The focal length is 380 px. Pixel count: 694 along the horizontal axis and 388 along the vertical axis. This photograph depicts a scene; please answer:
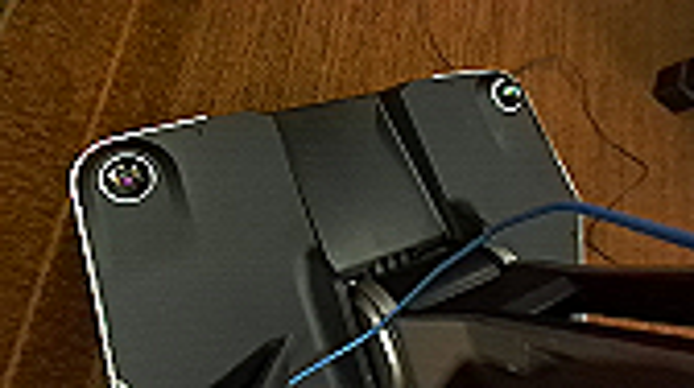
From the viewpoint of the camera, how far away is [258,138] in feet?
1.52

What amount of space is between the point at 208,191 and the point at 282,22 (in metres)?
0.53

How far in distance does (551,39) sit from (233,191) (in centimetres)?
101.4

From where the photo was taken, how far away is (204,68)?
74.0 centimetres

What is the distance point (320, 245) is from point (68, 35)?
2.012 feet

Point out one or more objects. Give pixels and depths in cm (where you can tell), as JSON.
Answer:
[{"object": "round fitting", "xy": [130, 179], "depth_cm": 40.1}, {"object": "thin blue cable", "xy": [472, 245]}, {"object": "jointed bar", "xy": [497, 319], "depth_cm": 25.1}, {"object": "dark thin cord", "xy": [621, 154]}]

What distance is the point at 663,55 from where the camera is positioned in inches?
46.71

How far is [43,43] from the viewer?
0.65m

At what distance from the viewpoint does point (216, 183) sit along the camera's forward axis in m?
0.43

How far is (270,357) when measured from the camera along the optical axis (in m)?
0.11

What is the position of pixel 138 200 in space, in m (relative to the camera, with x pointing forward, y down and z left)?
(0.402, 0.007, 0.224)

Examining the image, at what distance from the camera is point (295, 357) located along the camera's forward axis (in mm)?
384

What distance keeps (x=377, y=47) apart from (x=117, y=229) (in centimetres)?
68.6

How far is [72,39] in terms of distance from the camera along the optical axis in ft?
2.17

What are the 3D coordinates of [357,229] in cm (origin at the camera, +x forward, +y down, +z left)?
(50.1, 4.7, -1.4)

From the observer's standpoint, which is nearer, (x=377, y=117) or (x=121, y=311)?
(x=121, y=311)

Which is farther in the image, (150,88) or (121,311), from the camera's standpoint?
(150,88)

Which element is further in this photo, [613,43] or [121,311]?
[613,43]
